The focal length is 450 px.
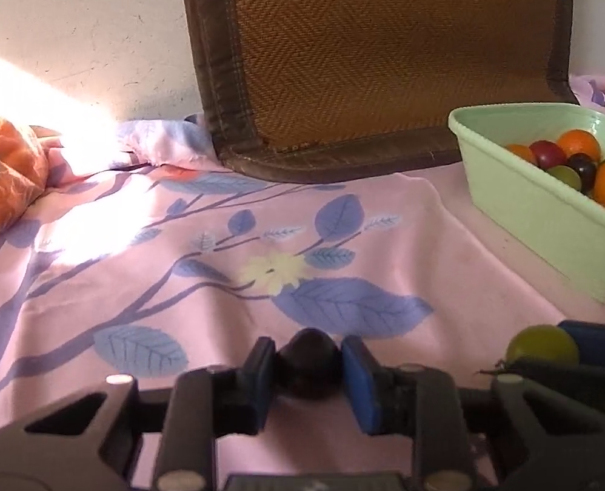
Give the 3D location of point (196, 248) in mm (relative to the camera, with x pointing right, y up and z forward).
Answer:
(-54, -2, 227)

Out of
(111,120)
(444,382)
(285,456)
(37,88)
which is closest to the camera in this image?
(444,382)

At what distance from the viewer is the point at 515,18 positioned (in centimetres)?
36.3

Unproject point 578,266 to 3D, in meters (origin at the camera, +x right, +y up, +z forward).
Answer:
(0.140, -0.011, 0.199)

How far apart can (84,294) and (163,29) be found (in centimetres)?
21.5

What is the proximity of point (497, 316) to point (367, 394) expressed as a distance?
10.3 centimetres

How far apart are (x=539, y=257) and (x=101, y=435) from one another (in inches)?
9.07

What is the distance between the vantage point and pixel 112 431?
73 mm

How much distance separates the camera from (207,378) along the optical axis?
0.103 metres

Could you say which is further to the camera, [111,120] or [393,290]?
[111,120]

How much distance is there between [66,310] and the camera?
18.8cm

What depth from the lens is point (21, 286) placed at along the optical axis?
199 millimetres

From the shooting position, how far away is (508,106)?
11.26 inches

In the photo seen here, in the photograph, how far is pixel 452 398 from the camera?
88 mm

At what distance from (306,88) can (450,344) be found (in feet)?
0.820

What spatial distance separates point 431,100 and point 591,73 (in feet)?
0.927

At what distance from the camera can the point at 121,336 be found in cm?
17.9

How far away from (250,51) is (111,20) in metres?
0.111

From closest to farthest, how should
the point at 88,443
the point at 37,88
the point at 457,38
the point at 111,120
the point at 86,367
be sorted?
the point at 88,443
the point at 86,367
the point at 37,88
the point at 111,120
the point at 457,38

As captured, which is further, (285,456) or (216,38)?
(216,38)

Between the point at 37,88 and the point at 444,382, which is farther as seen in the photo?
the point at 37,88

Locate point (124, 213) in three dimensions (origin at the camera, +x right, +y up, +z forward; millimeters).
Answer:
(-111, 20, 267)

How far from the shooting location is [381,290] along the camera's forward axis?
203 mm
